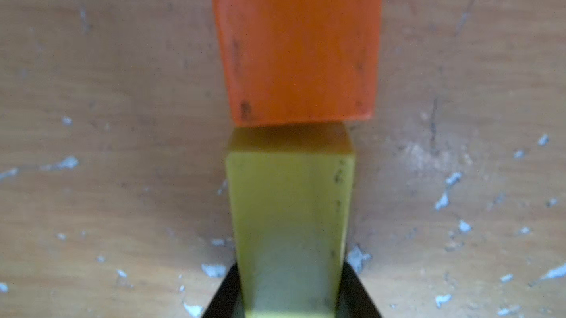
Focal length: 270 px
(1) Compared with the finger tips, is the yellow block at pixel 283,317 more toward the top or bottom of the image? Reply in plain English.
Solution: The yellow block at pixel 283,317 is nearer the bottom of the image than the finger tips.
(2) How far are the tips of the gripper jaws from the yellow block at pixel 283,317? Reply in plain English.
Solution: From the end effector fingertips to the yellow block at pixel 283,317 it is 14mm.
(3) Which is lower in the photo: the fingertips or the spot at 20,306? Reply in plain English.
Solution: The spot at 20,306 is lower in the photo.
